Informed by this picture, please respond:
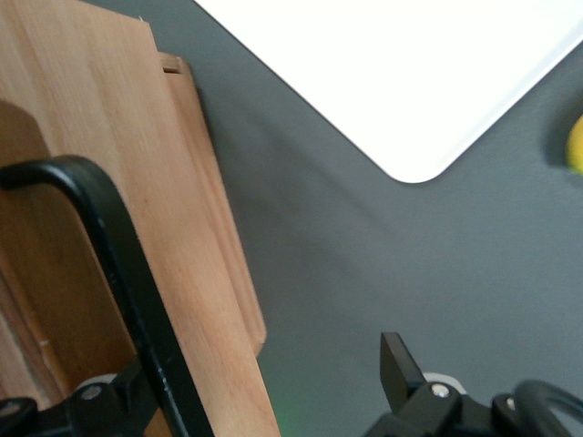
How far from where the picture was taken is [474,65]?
0.965 feet

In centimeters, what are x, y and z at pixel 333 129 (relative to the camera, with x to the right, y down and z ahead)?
(3.7, -8.8, 34.6)

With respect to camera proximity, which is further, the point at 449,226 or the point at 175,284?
the point at 449,226

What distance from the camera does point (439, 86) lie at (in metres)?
0.306

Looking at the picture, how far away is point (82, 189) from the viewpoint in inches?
3.80

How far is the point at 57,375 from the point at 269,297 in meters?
0.323

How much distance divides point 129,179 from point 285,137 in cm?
22.9

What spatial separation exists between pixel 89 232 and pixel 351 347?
38.2 centimetres

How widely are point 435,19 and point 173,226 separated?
0.273 m

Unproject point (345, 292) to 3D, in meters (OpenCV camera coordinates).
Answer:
(0.057, 0.085, 0.403)

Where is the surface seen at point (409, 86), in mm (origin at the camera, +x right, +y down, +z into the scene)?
(102, -118, 313)

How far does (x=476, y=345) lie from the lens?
0.380 m

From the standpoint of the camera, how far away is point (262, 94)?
35.4cm

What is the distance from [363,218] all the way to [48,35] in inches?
11.73

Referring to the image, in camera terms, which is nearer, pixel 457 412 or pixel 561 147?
pixel 457 412

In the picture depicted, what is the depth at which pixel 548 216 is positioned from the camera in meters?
0.319

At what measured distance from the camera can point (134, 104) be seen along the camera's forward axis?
0.530 ft

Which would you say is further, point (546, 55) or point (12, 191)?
point (546, 55)

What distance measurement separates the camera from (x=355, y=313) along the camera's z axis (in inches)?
16.07

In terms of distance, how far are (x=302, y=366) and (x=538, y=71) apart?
404 mm

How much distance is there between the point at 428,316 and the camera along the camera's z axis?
0.384 metres

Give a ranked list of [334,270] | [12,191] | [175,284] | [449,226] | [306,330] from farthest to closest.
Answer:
1. [306,330]
2. [334,270]
3. [449,226]
4. [175,284]
5. [12,191]

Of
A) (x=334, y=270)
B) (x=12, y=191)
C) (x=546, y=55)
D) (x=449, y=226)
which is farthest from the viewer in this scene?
(x=334, y=270)
